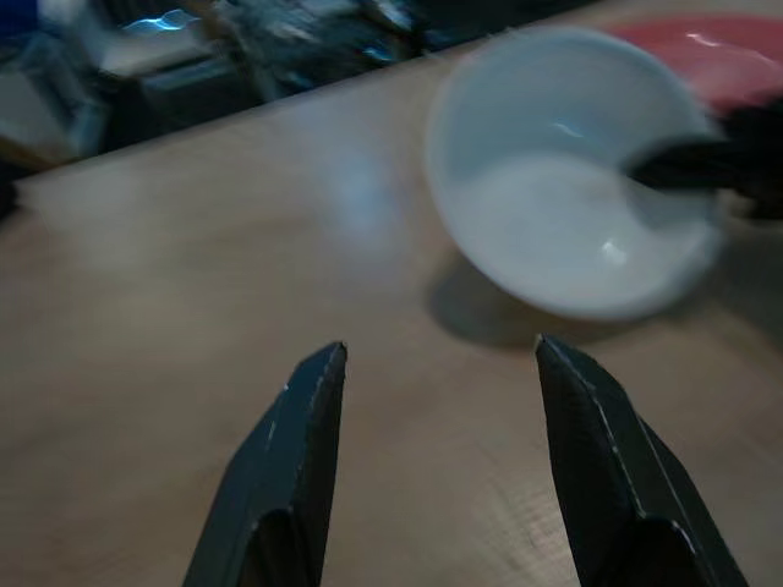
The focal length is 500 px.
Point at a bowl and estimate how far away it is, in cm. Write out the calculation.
Position in the image: (563, 234)
Endpoints: (574, 27), (574, 317)
Size in the image = 317 - 27 = 290 px
True size ≈ 14.1 cm
Distance = focal length * true size / size in the image = 500 * 14.1 / 290 = 24.3 cm
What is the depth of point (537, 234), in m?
0.254
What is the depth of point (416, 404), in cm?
22.6
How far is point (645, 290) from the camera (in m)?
0.230
